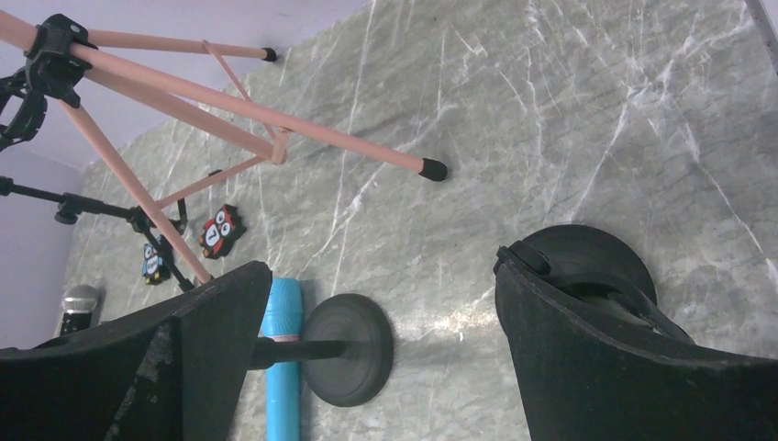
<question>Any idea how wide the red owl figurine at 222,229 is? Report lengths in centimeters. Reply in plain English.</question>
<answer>In reality, the red owl figurine at 222,229 is 7.3 cm wide.</answer>
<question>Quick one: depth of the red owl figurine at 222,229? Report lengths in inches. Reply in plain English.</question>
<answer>From where the picture was taken, the red owl figurine at 222,229 is about 21.2 in away.</answer>
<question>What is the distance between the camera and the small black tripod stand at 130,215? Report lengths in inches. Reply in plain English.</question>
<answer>Looking through the camera, the small black tripod stand at 130,215 is about 20.8 in away.</answer>
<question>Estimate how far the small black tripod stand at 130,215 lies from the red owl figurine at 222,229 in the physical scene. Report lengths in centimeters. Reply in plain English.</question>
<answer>The distance from the red owl figurine at 222,229 to the small black tripod stand at 130,215 is 12.2 cm.</answer>
